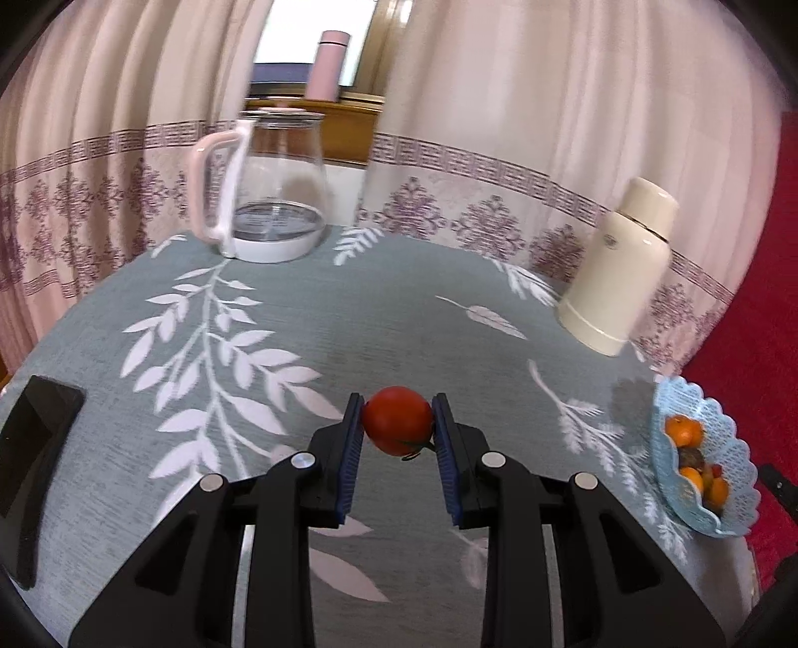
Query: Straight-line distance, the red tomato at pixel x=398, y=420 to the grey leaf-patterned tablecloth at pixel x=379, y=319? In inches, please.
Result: 7.8 inches
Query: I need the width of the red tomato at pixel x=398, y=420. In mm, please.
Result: 25 millimetres
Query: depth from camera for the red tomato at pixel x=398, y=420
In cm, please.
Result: 10.6 centimetres
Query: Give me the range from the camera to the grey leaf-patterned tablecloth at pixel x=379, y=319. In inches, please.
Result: 11.8 inches
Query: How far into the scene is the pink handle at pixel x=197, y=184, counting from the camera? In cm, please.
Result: 24.7 centimetres
